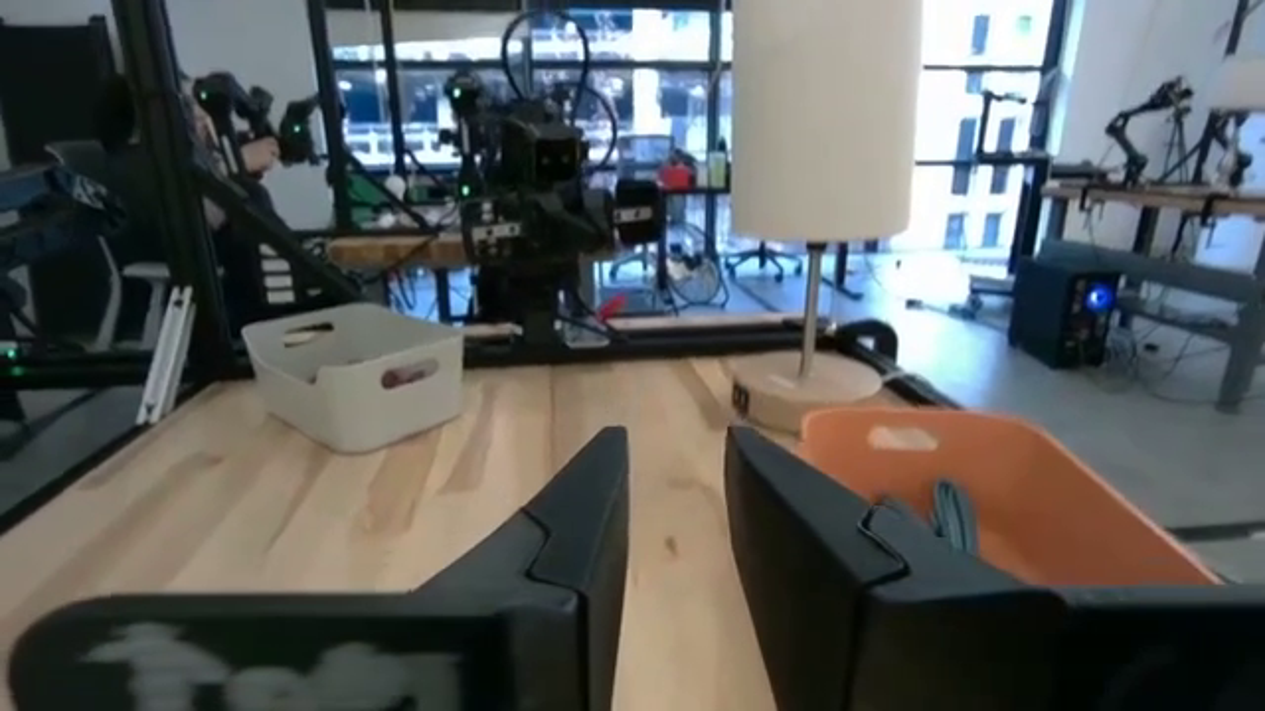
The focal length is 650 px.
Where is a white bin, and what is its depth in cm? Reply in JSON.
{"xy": [358, 376], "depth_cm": 51.5}
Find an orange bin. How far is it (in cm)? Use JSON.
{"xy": [1064, 534], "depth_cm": 35.1}
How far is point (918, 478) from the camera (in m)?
0.425
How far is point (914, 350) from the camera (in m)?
3.529
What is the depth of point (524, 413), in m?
0.625
